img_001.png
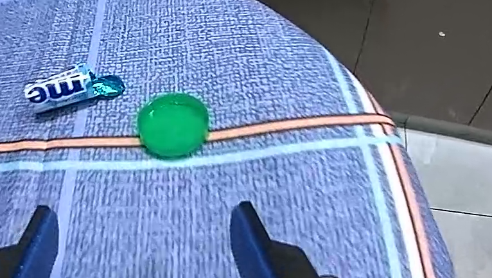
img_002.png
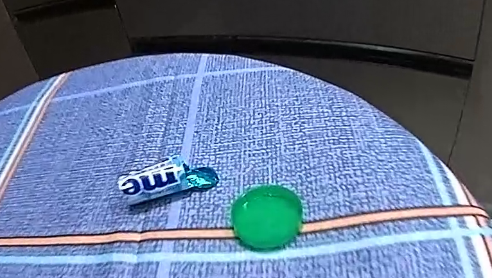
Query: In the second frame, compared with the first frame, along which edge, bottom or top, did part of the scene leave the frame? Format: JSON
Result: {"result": "bottom"}
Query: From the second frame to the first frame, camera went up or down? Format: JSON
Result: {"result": "down"}
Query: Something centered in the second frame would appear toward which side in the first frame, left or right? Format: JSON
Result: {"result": "left"}
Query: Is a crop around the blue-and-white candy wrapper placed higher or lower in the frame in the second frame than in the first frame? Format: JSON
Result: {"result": "lower"}
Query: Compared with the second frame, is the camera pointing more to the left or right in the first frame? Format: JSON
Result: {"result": "right"}
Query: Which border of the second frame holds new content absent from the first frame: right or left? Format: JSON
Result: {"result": "left"}
